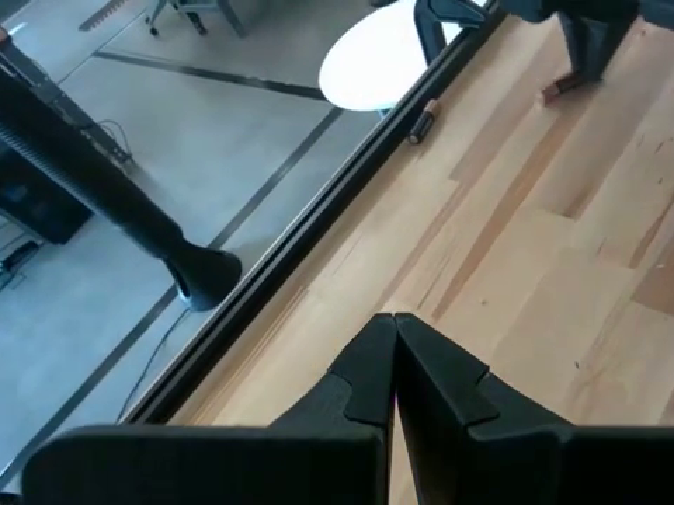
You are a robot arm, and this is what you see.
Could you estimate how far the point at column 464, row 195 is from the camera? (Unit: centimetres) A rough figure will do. 36 centimetres
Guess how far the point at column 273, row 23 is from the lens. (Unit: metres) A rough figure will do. 3.12 metres
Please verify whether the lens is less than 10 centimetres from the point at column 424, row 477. yes
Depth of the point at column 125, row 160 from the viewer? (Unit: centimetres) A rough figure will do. 275 centimetres
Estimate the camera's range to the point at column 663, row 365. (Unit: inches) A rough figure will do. 9 inches
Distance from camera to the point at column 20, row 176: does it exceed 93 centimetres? yes
